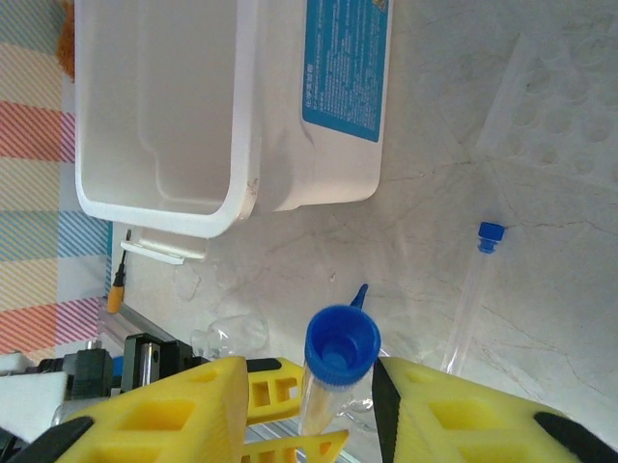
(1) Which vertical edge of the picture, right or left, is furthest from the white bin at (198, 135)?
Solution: right
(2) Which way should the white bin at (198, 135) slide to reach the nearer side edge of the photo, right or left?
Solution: left
